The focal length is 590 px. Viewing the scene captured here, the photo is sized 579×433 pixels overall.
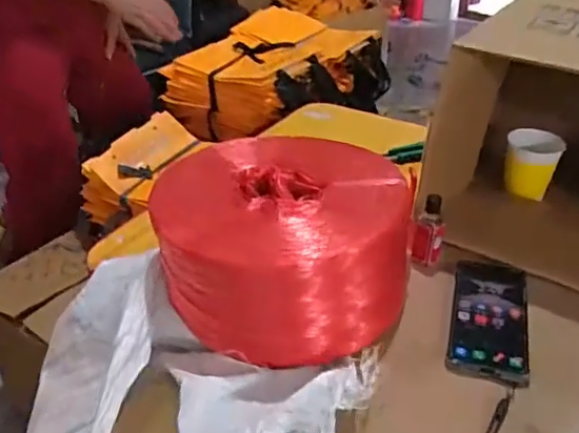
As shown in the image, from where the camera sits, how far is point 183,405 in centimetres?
53.2

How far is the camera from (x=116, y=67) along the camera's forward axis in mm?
1606

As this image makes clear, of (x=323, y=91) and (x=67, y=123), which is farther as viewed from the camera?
(x=67, y=123)

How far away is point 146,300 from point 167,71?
82.4 cm

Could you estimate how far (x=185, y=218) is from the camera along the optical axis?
1.875ft

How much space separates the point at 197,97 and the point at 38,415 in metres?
0.825

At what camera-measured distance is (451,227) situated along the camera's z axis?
2.854 ft

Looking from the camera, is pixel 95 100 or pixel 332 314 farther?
pixel 95 100

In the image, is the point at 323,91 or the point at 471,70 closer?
the point at 471,70

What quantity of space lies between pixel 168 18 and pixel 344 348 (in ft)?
2.975

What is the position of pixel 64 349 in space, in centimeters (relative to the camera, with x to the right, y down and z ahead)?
(-25.7, 15.3, 68.1)

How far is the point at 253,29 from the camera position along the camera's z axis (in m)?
1.509

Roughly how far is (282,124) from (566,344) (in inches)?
26.20

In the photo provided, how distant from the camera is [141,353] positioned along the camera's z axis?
1.938 feet

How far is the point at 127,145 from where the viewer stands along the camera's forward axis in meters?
1.220

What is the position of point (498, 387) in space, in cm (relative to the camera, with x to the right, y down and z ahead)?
(19.2, 15.7, 54.4)

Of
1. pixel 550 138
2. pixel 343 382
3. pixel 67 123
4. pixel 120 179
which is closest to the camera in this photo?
pixel 343 382

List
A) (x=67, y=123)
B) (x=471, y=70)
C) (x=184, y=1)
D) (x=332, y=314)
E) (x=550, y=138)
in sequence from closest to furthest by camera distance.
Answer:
(x=332, y=314)
(x=471, y=70)
(x=550, y=138)
(x=67, y=123)
(x=184, y=1)

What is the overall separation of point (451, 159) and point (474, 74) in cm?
11.1

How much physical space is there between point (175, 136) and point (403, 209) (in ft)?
2.493

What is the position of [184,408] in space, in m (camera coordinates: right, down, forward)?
(-0.093, 0.171, 0.529)

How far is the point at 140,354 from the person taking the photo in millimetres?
590

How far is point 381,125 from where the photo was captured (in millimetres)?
1116
